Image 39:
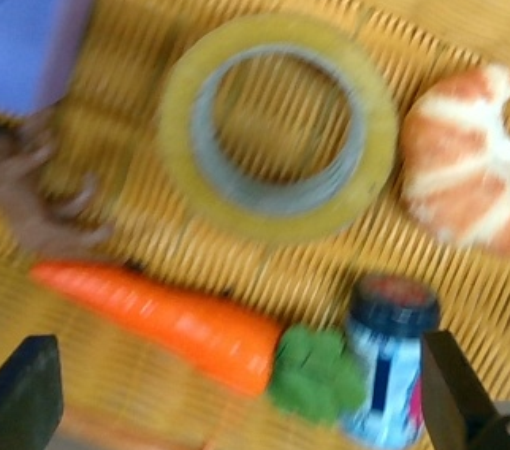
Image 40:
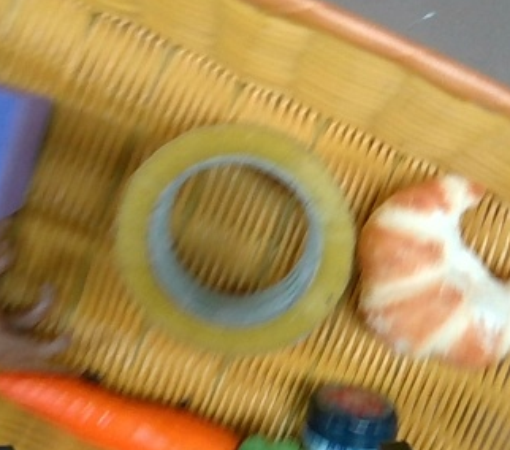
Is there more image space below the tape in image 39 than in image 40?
yes

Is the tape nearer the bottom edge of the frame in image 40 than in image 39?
yes

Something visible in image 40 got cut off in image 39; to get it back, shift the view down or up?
up

